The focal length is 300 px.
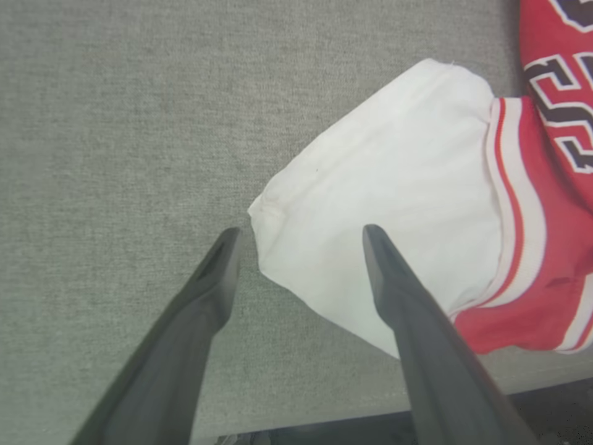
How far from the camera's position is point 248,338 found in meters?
0.143

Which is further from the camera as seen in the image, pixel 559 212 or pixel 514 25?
pixel 514 25

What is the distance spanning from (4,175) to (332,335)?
0.542 feet

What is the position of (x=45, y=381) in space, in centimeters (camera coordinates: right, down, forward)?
(-10.8, 6.9, 13.3)

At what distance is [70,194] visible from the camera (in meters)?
0.137

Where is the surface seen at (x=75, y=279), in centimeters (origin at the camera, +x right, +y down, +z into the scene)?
(-9.6, 2.5, 13.5)

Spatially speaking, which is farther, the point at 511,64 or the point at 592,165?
the point at 511,64

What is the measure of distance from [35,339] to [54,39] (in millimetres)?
139

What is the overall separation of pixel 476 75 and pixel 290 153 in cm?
10.6

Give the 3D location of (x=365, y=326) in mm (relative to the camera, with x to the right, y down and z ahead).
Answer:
(33, 49, 143)

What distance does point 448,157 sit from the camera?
14.6cm

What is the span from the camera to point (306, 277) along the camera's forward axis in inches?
5.57

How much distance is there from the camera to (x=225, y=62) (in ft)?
0.485

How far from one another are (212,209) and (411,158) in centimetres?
10.0

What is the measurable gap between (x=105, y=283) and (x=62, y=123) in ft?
0.248

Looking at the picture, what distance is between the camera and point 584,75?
131 millimetres

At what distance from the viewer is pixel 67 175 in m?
0.137

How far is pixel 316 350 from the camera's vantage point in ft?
0.476

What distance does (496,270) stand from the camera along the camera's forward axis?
0.132m

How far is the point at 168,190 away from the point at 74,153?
0.148 feet
